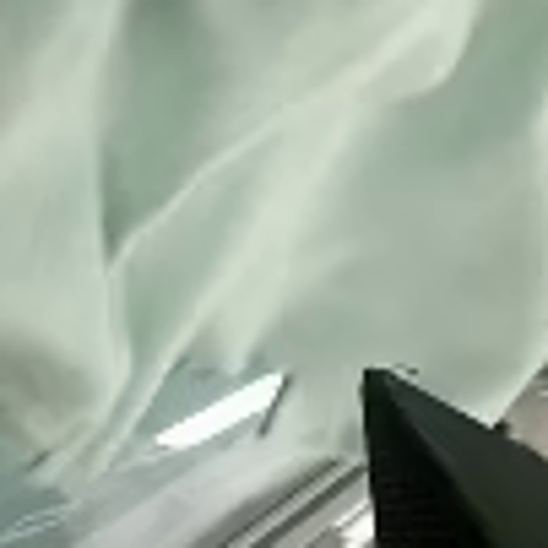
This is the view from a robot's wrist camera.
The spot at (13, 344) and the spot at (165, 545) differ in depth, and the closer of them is the spot at (13, 344).
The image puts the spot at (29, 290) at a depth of 188 mm.
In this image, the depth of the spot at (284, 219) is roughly 234 mm.
